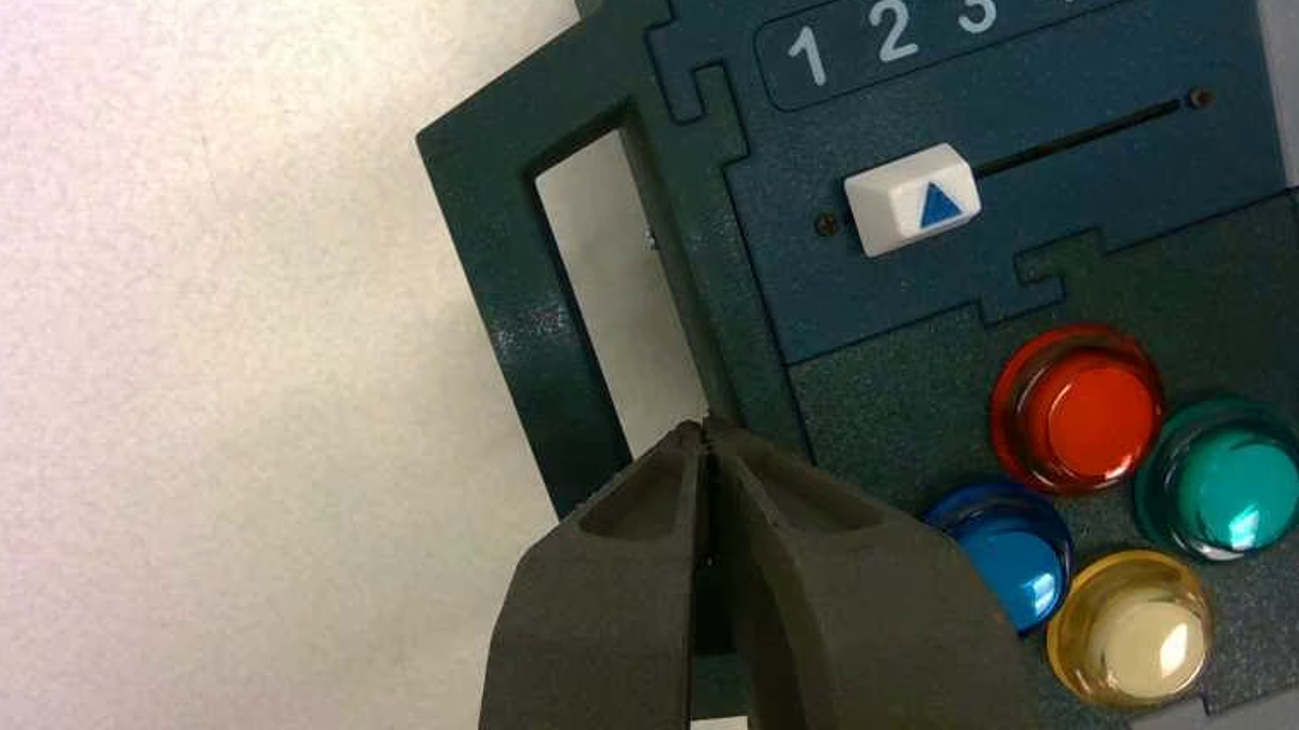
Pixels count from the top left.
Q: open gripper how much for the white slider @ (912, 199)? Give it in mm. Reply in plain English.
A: The real width of the white slider @ (912, 199) is roughly 14 mm.
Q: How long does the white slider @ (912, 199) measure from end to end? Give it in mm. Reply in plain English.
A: The estimate for the length of the white slider @ (912, 199) is 20 mm.
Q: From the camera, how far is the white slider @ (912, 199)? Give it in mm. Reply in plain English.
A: In camera coordinates, the white slider @ (912, 199) has a depth of 119 mm.
